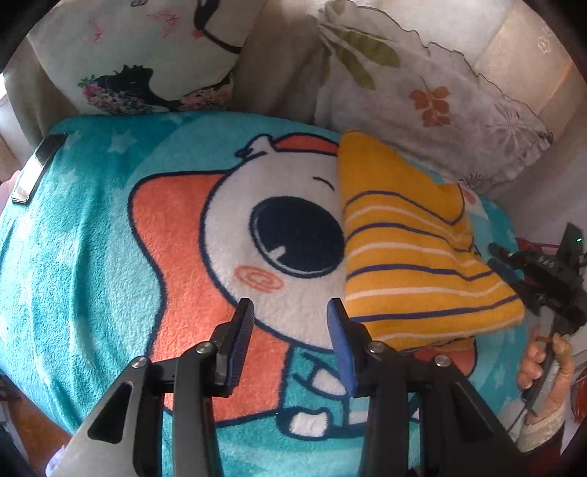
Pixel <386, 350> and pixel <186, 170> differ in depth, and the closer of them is pixel <386, 350>.
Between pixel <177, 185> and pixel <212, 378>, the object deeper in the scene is pixel <177, 185>.
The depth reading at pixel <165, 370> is 2.6 inches.
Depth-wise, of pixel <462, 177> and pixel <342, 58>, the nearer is pixel <342, 58>.
